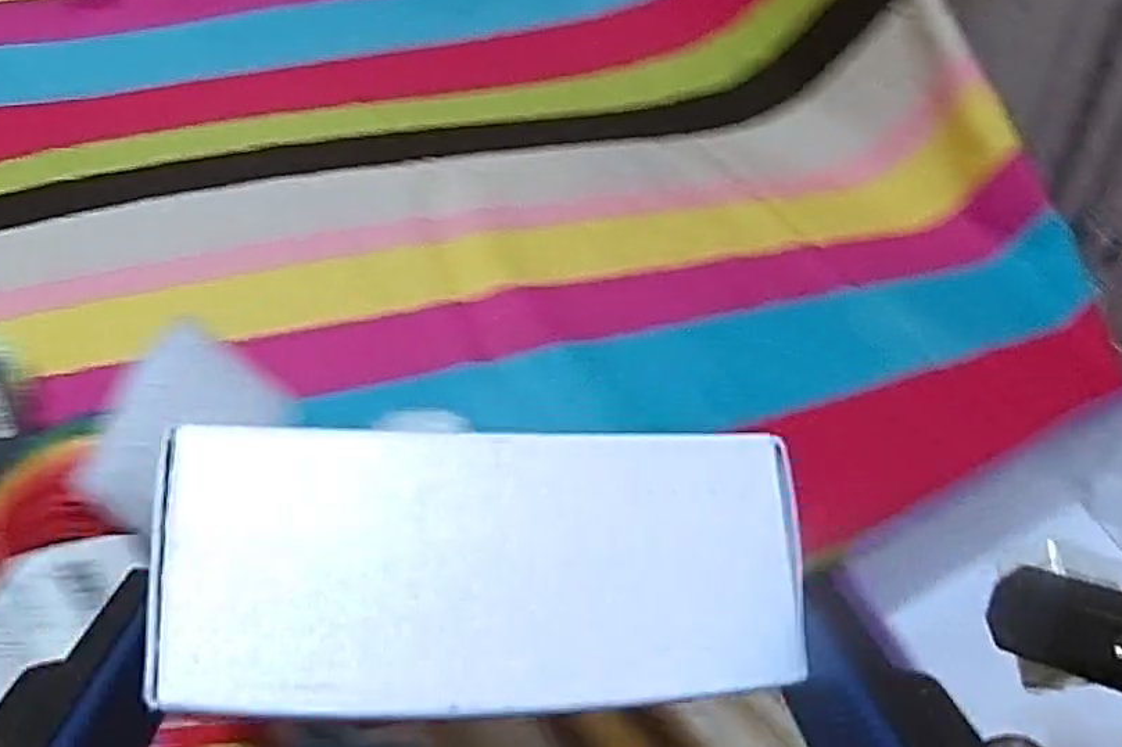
Jaw opening for the plain white box at [328, 568]? Tell me briefly.
Answer: Probably around 3.4 cm.
Estimate the real-world distance between the plain white box at [328, 568] and the striped cloth at [505, 130]. Tell me briefly.
Answer: Around 44.3 cm, point to point.
Which is the more distant of the striped cloth and the plain white box at [328, 568]? Answer in a sentence.
Answer: It's the striped cloth.
